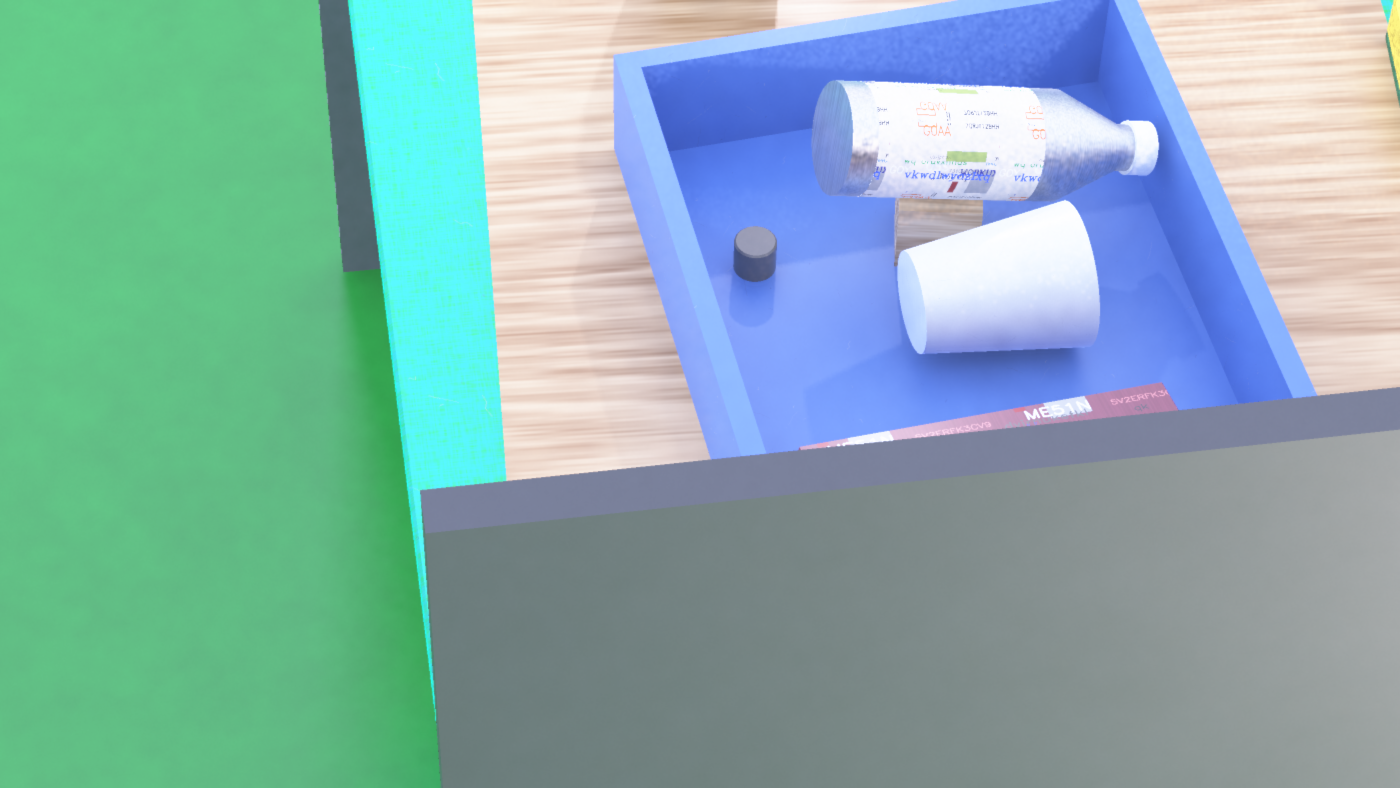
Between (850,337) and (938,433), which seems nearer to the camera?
(938,433)

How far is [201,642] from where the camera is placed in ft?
9.059

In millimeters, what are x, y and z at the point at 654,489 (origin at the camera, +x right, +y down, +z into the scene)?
(-17, 35, 1295)

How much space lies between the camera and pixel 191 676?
274.0 cm

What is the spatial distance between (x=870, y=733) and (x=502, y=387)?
1.823ft

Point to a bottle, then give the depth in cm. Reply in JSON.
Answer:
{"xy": [968, 142], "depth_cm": 191.2}

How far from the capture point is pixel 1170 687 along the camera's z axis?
1.430 m

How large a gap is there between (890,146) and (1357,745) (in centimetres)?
52.8

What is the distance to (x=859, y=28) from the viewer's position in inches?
78.99

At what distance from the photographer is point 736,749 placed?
1418mm

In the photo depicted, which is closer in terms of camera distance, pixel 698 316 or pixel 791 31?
pixel 698 316

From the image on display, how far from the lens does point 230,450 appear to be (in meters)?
2.883

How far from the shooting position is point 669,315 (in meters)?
1.955

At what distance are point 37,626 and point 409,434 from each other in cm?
94.3

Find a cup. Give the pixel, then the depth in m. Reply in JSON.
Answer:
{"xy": [1003, 286], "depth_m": 1.892}

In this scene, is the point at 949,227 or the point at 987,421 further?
the point at 949,227

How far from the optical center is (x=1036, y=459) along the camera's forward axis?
4.288 ft

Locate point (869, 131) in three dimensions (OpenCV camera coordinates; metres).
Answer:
(0.090, -0.140, 1.894)

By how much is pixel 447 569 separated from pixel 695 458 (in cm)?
61.1
